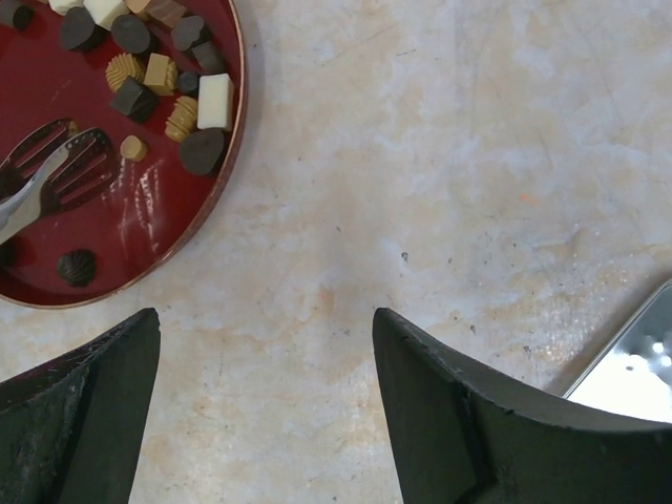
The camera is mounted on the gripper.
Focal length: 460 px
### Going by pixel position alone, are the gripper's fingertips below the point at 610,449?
No

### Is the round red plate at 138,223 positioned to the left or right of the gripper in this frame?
Left

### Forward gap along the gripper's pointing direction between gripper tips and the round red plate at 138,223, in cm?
15.3 cm

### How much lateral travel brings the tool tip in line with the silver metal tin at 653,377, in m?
Right 0.195 m

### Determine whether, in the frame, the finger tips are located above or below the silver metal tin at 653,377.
Above

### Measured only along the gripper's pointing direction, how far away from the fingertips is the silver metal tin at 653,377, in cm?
1.9 cm

